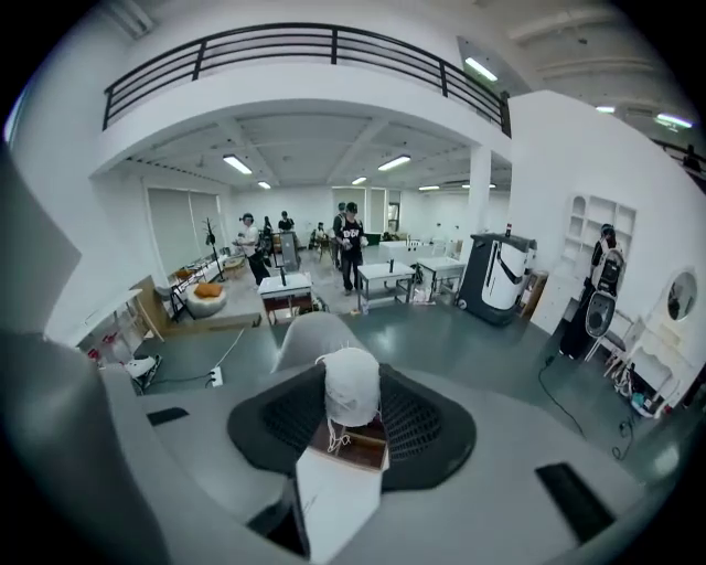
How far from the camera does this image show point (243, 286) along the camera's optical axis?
372.5 centimetres

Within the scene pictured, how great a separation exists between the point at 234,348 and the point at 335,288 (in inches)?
90.00

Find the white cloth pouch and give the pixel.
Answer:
[351,401]

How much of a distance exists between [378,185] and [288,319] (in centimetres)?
568.9

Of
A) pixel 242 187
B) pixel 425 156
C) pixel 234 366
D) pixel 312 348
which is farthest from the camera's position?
pixel 242 187

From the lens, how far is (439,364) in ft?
4.46

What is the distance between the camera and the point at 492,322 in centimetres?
173.9

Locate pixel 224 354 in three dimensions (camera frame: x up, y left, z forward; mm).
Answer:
(-716, 1358, 1407)

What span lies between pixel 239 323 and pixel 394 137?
3935mm

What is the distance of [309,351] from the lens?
0.76 meters

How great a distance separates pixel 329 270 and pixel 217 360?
134.20 inches

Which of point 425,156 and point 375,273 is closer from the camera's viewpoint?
point 375,273

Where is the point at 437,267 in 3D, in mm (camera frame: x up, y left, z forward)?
(271, -1209, 2303)

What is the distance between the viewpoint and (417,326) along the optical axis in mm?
1874

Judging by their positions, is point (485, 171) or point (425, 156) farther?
point (425, 156)

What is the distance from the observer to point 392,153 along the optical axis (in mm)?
3088

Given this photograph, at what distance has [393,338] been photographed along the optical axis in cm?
172.7

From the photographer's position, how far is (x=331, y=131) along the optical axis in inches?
83.48
